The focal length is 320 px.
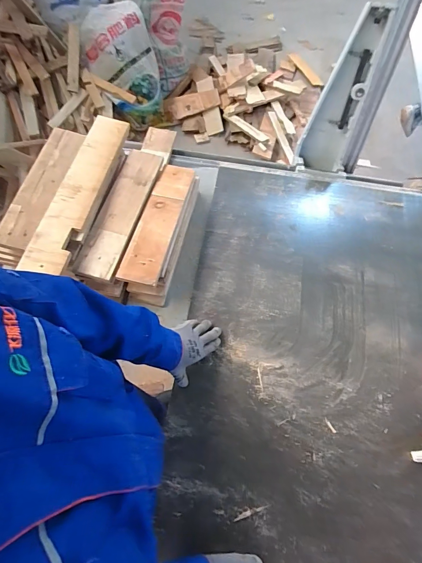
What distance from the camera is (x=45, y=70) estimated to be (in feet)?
5.871

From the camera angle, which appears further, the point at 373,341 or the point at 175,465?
the point at 373,341

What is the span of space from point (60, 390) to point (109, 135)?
73.4 cm

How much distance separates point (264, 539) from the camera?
603mm

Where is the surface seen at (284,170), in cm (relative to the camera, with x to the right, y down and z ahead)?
(23.0, -34.5, 101.5)

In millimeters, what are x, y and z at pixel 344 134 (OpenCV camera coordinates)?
(433, -475, 1055)

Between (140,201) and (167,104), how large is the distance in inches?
60.28

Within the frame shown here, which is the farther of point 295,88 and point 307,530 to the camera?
point 295,88

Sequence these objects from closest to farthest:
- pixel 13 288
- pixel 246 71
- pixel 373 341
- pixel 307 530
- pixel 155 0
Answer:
pixel 13 288
pixel 307 530
pixel 373 341
pixel 155 0
pixel 246 71

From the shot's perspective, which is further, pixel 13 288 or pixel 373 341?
pixel 373 341

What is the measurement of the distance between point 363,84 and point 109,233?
0.850 meters

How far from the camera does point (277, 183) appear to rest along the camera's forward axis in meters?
0.987

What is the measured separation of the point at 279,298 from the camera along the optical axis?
0.816m

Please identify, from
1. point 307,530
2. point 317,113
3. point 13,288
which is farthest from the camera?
point 317,113

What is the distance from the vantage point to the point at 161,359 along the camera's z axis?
61.2 centimetres

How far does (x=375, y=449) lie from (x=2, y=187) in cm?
205.6

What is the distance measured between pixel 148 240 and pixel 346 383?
0.560 meters

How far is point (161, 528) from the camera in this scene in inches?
23.78

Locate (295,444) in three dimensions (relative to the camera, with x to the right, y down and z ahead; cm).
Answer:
(17.7, 34.1, 67.2)

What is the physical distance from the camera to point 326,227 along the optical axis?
0.921 metres

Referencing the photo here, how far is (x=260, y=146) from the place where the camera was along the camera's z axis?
1.988 m

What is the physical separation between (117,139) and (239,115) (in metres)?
1.498

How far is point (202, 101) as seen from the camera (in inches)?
81.69
